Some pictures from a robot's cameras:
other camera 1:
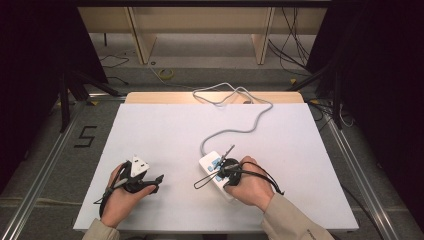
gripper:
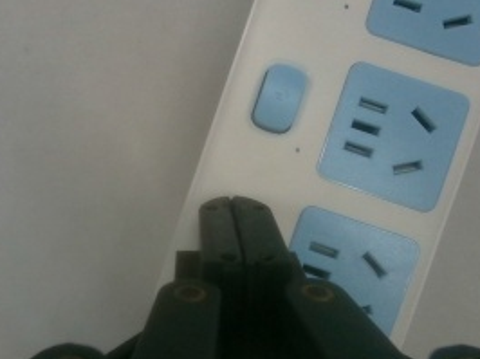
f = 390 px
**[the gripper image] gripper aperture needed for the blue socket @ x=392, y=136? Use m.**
0.034 m.

